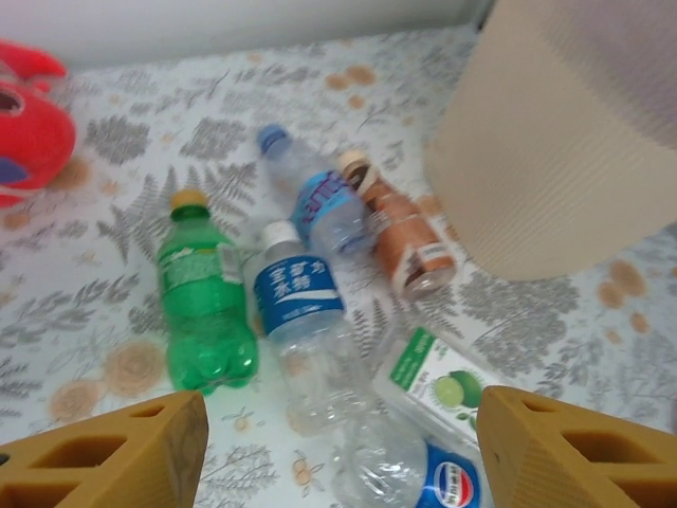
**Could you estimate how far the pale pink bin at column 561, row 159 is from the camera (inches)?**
Around 11.8 in.

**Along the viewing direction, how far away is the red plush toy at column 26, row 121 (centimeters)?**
Around 29.9 cm.

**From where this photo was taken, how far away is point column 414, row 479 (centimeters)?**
Around 25.2 cm.

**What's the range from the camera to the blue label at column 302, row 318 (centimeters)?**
Around 29.0 cm.

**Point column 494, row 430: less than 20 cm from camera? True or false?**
True.

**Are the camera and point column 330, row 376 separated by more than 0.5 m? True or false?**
False.

